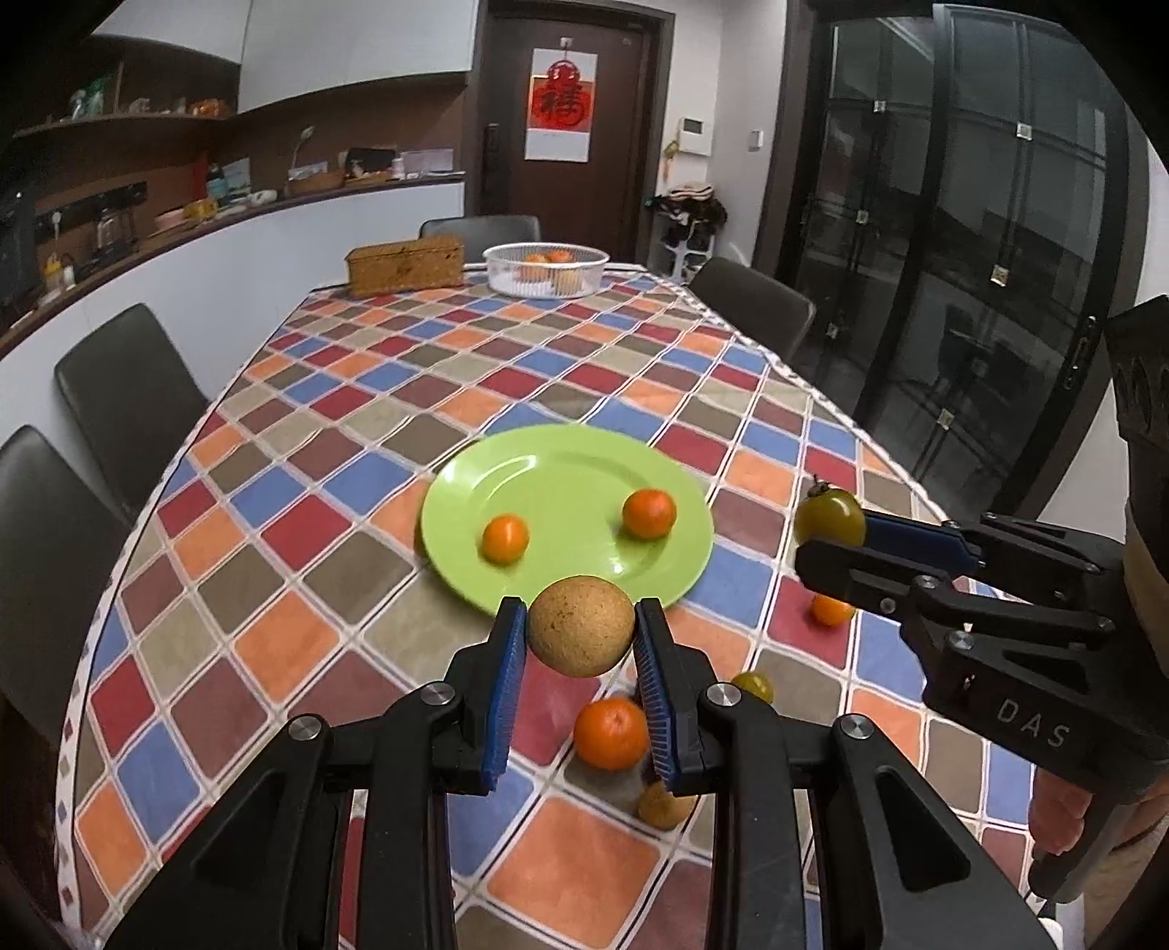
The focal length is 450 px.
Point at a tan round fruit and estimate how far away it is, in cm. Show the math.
Location: (582, 618)
Opposite edges: (527, 626), (633, 626)
Span in pixels = 633 - 527 = 106 px
True span: about 2.7 cm
Distance from the camera = focal length * true span / span in pixels = 450 * 2.7 / 106 = 11.5 cm
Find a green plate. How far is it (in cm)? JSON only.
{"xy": [566, 479], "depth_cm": 38.6}
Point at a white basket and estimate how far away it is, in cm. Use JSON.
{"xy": [513, 275], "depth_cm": 77.5}
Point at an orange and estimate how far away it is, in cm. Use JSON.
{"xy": [611, 734], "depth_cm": 19.9}
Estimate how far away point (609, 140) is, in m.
1.838
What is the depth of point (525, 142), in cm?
175.8
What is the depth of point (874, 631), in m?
0.287
